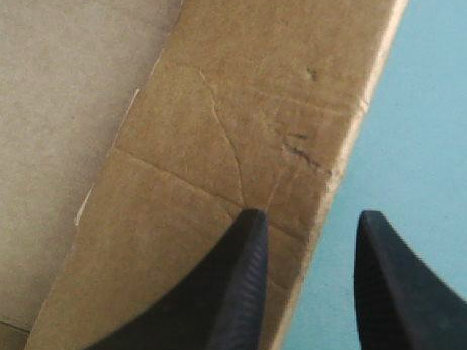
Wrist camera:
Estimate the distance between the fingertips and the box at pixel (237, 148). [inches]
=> 1.7 inches from the fingertips.
